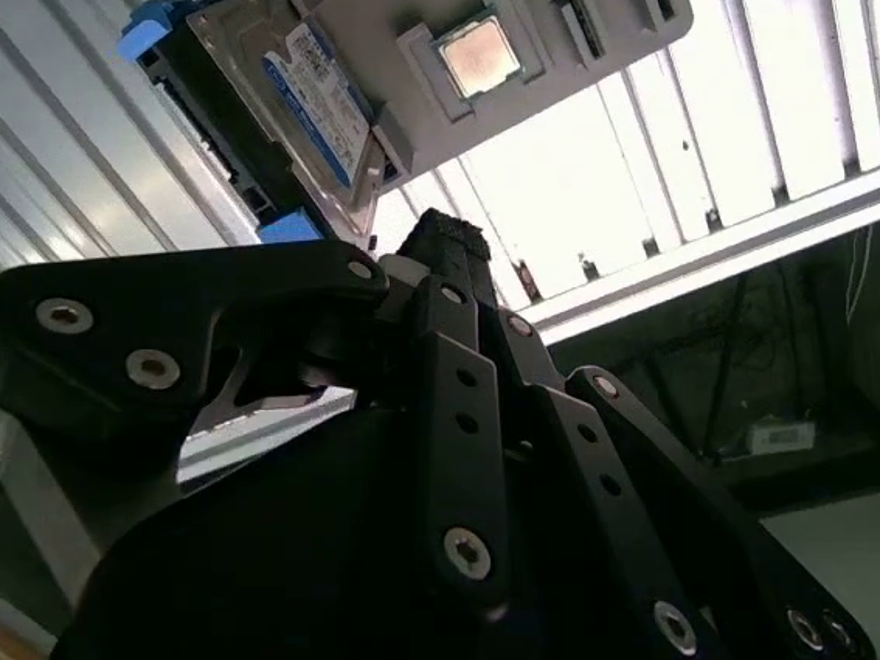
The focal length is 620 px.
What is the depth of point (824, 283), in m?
1.327
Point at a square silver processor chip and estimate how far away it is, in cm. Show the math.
Pixel: (477, 53)
Endpoints: (464, 26), (494, 87)
Size in the image = √((494 - 464)² + (87 - 26)²) = 68 px
Real size ≈ 3.4 cm
Distance from the camera = focal length × real size / size in the image = 620 × 3.4 / 68 = 31.0 cm
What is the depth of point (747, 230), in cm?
38.1
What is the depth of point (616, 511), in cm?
8.1
